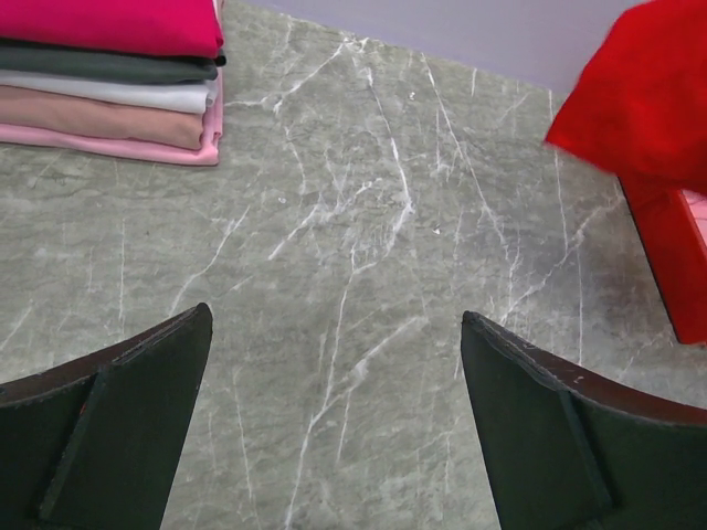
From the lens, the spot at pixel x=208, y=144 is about 0.40 m away.
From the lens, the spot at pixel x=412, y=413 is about 0.39 m away.
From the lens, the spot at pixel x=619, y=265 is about 0.59 m away.
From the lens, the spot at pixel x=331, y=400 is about 0.37 m away.
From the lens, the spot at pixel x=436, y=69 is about 0.61 m away.
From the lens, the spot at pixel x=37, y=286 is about 0.32 m away.
